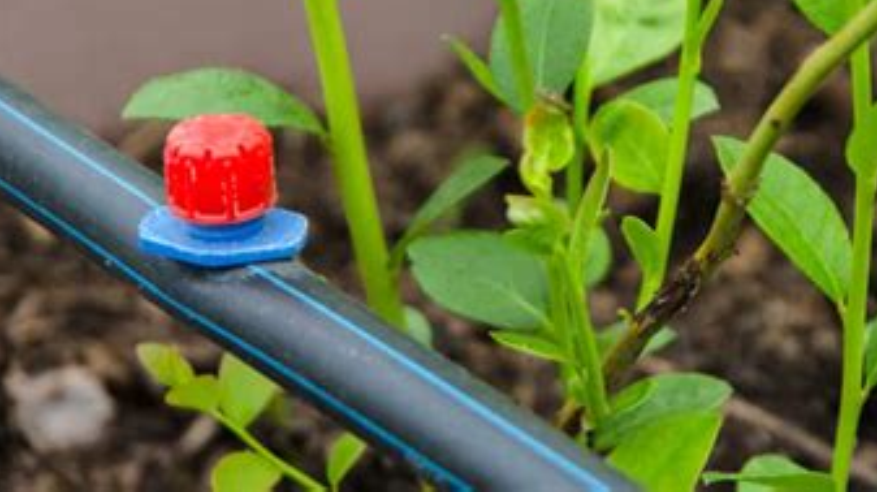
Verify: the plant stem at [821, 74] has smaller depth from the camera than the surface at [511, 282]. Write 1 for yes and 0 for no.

1

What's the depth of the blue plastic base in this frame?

17in

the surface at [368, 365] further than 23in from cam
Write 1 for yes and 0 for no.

0

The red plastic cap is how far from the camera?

17in

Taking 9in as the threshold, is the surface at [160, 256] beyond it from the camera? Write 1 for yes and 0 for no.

1

